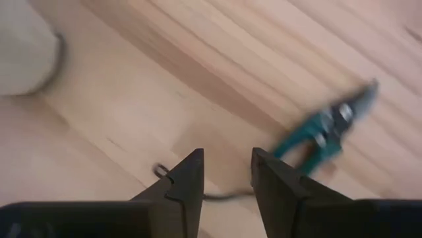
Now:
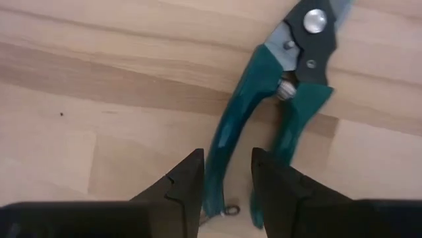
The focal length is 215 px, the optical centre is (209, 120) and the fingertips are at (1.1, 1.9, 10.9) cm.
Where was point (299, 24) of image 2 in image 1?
[337, 108]
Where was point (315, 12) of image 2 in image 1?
[346, 106]
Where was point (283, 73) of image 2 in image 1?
[322, 131]
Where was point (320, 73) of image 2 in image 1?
[340, 139]
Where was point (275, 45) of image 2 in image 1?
[322, 115]
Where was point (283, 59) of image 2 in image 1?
[324, 123]
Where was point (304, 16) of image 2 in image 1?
[340, 105]
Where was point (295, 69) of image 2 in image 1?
[328, 133]
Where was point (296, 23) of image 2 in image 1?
[336, 108]
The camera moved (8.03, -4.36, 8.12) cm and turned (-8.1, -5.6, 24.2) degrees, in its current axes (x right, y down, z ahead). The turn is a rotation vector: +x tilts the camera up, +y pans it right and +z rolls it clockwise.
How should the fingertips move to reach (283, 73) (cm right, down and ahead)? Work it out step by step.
In image 1: (322, 131)
Lens distortion: small
Corrected for the turn = (322, 131) rotated by (8.1, 5.6, -24.2) degrees = (340, 45)
Disparity in x = 340 - 283 = 57 px
Pixels from centre = 340 - 209 = 131 px
Depth = (focal length * move right - pixels from centre * move ahead) / disparity = (215 * 8.03 - 131 * 8.12) / 57 = (1726.45 - 1063.72) / 57 = 662.73 / 57 = 11.6 cm
Right of the camera = (x - centre x) * depth / focal length = (283 - 209) * 11.6 / 215 = 4.0 cm
Down from the camera = (y - centre y) * depth / focal length = (73 - 120) * 11.6 / 215 = -2.5 cm
From the fingertips = (right, down, depth) - fingertips = (4.0, -2.5, 11.6) - (1.1, 1.9, 10.9) = (2.9, -4.4, 0.7) cm
Between the fingers? no
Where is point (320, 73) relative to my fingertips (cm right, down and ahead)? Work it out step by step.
In image 1: (340, 139)
Lens distortion: small
Corrected for the turn = (340, 139) rotated by (8.1, 5.6, -24.2) degrees = (362, 45)
Disparity in x = 362 - 320 = 42 px
Pixels from centre = 362 - 209 = 153 px
Depth = (focal length * move right - pixels from centre * move ahead) / disparity = (215 * 8.03 - 153 * 8.12) / 42 = (1726.45 - 1242.36) / 42 = 484.09 / 42 = 11.5 cm
Right of the camera = (x - centre x) * depth / focal length = (320 - 209) * 11.5 / 215 = 5.9 cm
Down from the camera = (y - centre y) * depth / focal length = (73 - 120) * 11.5 / 215 = -2.5 cm
From the fingertips = (right, down, depth) - fingertips = (5.9, -2.5, 11.5) - (1.1, 1.9, 10.9) = (4.8, -4.4, 0.6) cm
Between the fingers? no
